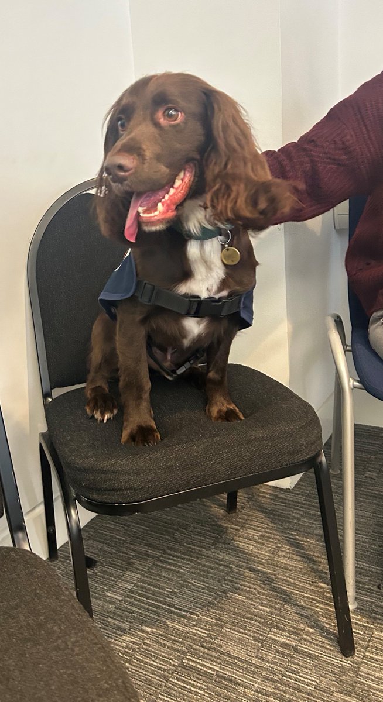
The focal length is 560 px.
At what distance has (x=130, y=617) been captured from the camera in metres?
1.25

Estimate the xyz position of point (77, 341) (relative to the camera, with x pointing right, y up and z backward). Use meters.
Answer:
(-0.27, 0.02, -1.32)

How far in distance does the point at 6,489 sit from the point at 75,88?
1019mm

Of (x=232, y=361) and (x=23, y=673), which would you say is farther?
(x=232, y=361)

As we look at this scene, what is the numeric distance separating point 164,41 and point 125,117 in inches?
33.6

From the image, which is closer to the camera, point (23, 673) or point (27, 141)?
point (23, 673)

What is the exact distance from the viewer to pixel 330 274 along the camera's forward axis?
1.88 metres

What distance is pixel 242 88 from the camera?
1476mm

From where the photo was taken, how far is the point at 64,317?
4.27 ft

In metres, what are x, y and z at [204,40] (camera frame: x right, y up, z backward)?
(0.04, 0.83, -1.49)

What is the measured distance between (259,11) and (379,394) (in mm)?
1004

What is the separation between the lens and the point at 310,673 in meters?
1.10

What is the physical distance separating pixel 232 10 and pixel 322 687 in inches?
61.6

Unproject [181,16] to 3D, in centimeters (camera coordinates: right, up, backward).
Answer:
(-3, 90, -150)

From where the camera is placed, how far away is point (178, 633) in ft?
3.93

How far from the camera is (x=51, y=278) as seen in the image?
4.18 feet

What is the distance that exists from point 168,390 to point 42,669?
0.70m

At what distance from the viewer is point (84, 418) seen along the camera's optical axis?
1.11 meters

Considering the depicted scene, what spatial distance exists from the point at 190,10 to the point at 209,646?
1558 mm

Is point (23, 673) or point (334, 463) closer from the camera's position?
point (23, 673)

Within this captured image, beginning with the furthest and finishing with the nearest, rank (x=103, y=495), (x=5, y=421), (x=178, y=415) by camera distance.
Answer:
(x=5, y=421)
(x=178, y=415)
(x=103, y=495)

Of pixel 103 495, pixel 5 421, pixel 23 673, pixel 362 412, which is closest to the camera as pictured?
pixel 23 673

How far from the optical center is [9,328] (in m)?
1.31
